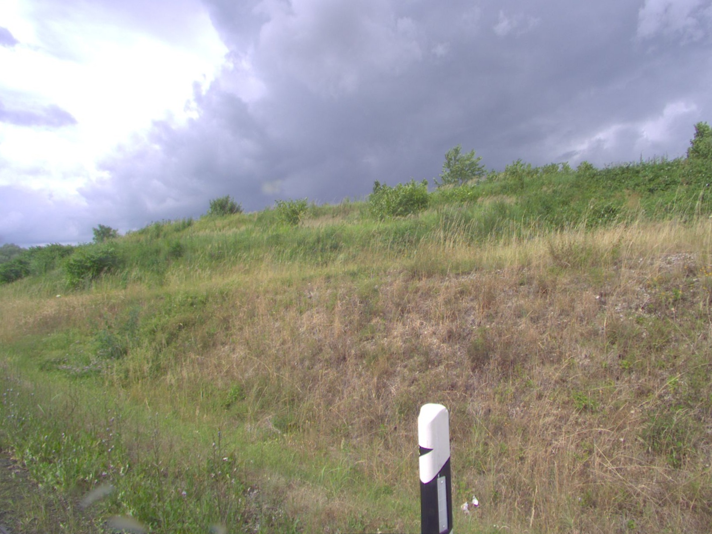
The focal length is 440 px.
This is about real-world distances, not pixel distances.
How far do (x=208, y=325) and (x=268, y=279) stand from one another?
6.61 feet

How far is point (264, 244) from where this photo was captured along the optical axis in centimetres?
2002

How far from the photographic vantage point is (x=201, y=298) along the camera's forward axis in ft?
33.0

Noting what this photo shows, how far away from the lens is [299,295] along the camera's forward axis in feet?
29.2

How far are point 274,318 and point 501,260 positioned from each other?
4.41 meters

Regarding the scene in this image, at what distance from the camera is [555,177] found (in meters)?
20.4

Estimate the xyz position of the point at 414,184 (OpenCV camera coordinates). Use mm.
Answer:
(2882, -3893, 21340)

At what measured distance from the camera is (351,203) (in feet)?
93.7

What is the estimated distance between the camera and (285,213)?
86.0ft

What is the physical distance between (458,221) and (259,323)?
8.77m

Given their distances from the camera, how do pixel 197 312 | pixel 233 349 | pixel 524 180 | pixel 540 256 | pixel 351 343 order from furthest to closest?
1. pixel 524 180
2. pixel 197 312
3. pixel 233 349
4. pixel 540 256
5. pixel 351 343

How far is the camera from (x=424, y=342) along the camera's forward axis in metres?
6.23

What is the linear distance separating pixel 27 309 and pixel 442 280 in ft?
44.7

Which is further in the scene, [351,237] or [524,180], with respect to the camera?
[524,180]

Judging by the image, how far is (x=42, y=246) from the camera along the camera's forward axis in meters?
61.9

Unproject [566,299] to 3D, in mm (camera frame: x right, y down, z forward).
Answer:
(2838, 426, 5754)

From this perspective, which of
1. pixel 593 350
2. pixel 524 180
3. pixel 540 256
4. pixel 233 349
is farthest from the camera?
pixel 524 180

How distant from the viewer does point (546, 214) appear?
14.1 m

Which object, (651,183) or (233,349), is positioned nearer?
(233,349)

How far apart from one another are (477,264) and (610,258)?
7.04ft

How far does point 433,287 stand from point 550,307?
1.97 metres

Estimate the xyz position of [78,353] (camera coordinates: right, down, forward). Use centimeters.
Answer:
(-581, 176, 944)
